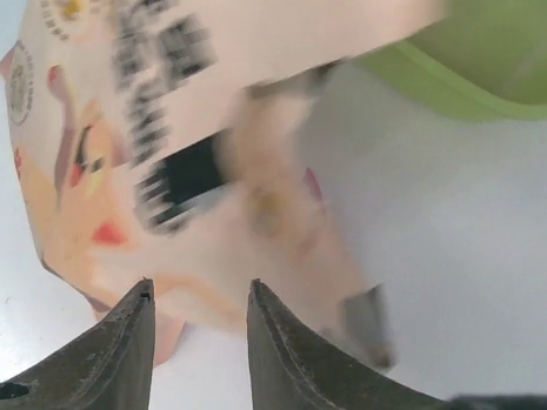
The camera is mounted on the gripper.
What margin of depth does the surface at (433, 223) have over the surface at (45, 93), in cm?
13.6

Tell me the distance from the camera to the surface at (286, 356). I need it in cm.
9.0

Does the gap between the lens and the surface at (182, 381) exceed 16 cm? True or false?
true

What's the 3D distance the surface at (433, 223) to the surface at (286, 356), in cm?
33.5

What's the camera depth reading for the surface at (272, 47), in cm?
16.8

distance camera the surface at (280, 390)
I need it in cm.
8.0

